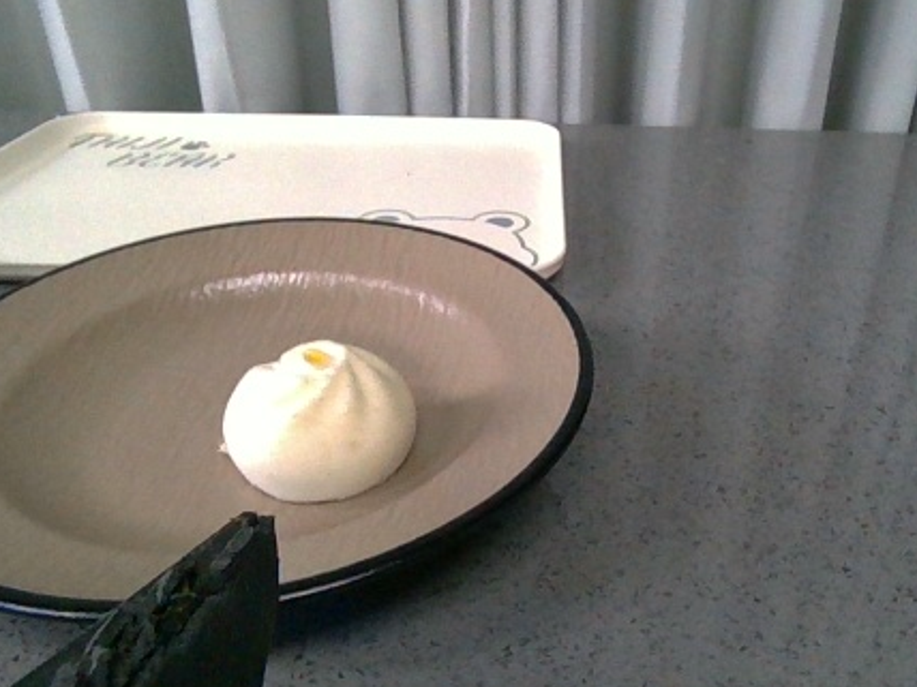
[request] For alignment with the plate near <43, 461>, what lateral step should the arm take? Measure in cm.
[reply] 16 cm to the left
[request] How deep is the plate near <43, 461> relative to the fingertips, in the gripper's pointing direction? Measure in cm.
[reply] 14 cm
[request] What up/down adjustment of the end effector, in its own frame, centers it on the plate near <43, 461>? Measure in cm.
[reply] 10 cm down
